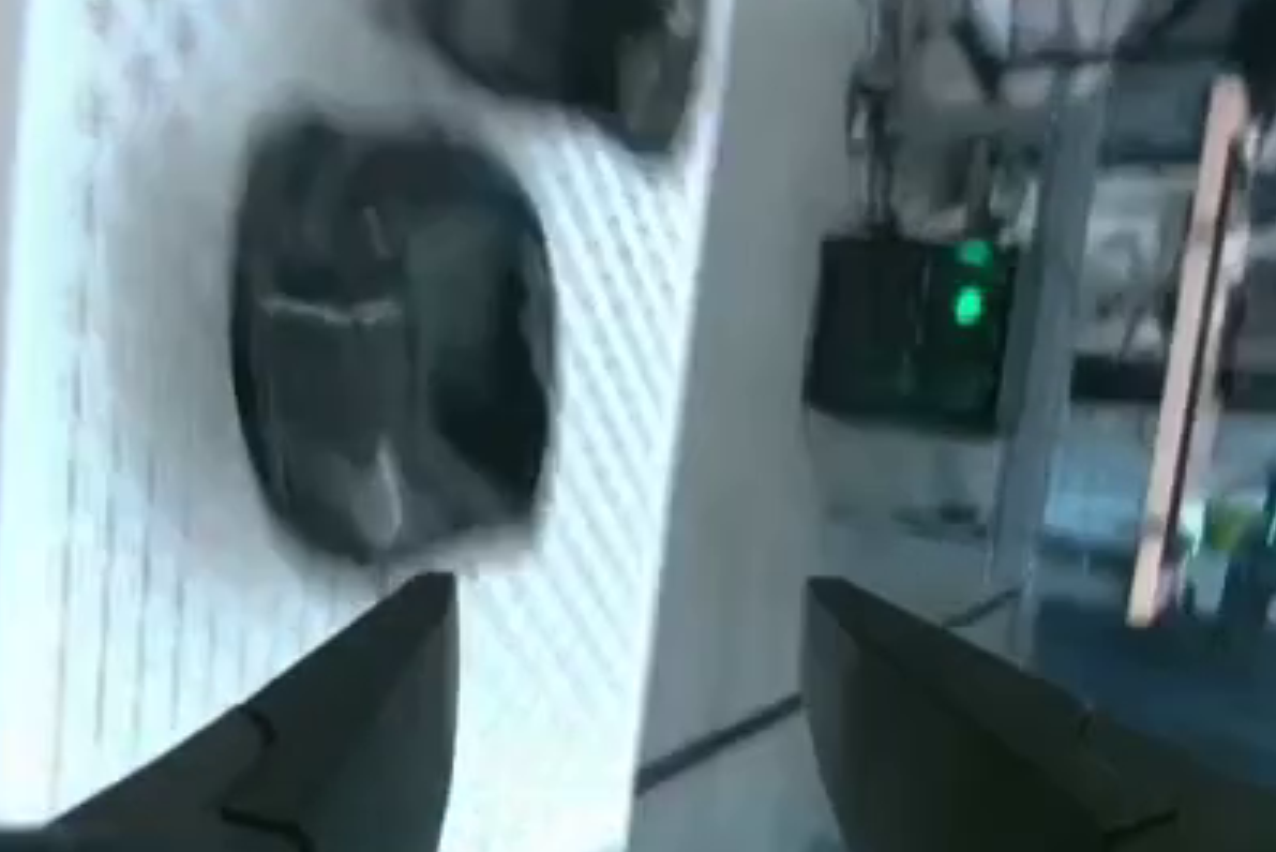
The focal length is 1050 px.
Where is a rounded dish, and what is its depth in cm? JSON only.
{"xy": [390, 332], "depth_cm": 22.3}
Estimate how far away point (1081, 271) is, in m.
2.612
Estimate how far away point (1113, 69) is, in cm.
276.2
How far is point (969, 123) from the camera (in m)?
2.814
